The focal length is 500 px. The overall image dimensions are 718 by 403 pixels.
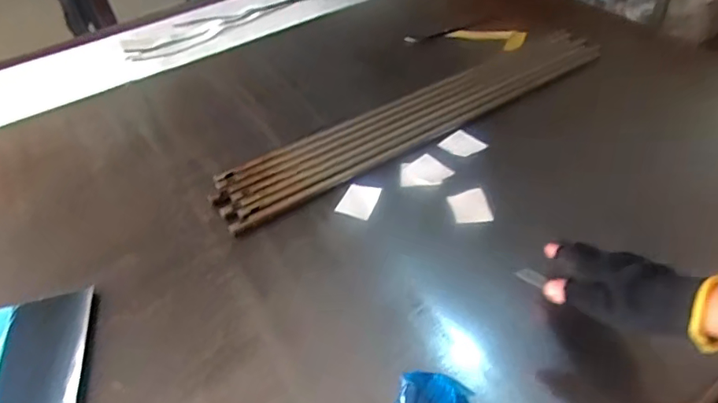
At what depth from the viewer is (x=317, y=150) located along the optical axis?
75.2 cm

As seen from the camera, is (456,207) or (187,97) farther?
(187,97)

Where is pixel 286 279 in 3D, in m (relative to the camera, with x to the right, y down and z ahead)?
(-0.090, 0.097, 0.628)

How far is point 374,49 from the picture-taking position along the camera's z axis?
0.99 m

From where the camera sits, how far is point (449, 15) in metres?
1.10

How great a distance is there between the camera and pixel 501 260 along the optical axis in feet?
2.01

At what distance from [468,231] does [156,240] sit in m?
0.41

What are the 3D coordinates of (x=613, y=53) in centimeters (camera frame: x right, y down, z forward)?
(43.0, -24.9, 84.9)

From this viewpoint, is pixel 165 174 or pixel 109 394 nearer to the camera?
pixel 109 394

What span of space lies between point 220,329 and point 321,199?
0.730ft

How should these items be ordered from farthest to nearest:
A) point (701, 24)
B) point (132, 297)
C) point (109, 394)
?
point (701, 24), point (132, 297), point (109, 394)

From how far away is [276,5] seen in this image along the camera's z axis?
106.3 centimetres

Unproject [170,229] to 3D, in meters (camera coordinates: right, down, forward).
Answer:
(-0.256, 0.038, 0.684)

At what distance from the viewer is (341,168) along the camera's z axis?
73.5cm

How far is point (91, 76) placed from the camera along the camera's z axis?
96.6cm

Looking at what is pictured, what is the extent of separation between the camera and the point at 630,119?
90.2 cm

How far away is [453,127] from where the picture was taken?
30.74 inches

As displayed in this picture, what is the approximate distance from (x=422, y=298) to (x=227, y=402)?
9.48 inches

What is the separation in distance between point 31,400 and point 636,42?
3.288 ft

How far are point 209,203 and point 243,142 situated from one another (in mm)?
147

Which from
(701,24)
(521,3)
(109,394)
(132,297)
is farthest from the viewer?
(701,24)

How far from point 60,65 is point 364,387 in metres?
0.87

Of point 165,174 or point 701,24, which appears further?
point 701,24
